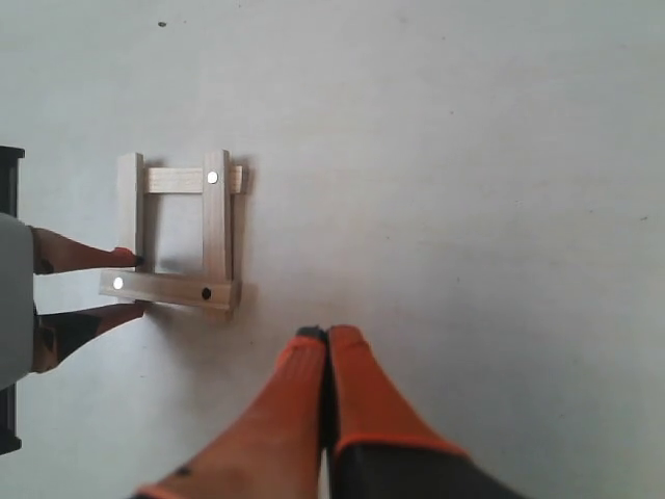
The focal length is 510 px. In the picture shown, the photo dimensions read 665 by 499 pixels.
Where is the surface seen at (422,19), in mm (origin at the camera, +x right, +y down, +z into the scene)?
(53, -121, 299)

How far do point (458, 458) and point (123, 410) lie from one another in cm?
32.9

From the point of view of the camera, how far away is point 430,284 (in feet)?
0.889

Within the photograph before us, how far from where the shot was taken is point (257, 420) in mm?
77

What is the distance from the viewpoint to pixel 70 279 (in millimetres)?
386

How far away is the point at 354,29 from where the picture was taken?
0.318m

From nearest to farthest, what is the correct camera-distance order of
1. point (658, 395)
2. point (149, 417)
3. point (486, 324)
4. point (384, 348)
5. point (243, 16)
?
1. point (658, 395)
2. point (486, 324)
3. point (384, 348)
4. point (149, 417)
5. point (243, 16)

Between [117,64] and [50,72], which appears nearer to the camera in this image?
[117,64]

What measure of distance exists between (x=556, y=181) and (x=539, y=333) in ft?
0.243

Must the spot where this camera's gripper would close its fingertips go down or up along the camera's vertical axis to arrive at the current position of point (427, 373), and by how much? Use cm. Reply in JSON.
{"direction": "down", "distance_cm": 4.3}

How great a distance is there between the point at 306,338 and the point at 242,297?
0.711ft

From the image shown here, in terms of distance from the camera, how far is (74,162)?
407mm

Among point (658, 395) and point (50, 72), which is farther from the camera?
point (50, 72)

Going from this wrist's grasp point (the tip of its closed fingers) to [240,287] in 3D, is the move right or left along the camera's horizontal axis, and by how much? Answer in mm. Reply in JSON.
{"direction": "left", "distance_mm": 56}

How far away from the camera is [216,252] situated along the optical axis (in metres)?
0.321

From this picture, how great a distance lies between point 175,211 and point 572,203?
247 mm

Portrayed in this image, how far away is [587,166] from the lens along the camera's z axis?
9.76 inches

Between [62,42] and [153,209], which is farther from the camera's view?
[62,42]

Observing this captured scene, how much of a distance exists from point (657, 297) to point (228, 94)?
277 millimetres

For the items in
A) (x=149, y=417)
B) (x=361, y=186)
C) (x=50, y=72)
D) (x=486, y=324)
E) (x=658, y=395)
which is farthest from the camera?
(x=50, y=72)

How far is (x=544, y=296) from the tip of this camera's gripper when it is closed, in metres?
0.163

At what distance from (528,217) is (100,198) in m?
0.303

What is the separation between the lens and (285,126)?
0.328 metres

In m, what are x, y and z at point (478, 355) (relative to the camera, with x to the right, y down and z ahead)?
(0.073, 0.063, 0.255)

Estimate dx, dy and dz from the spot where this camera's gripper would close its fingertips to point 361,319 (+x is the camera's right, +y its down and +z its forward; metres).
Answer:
(0.017, 0.019, 0.164)

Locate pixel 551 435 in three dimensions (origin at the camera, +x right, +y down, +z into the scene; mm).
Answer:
(100, 95, 236)

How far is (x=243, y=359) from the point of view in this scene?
312 millimetres
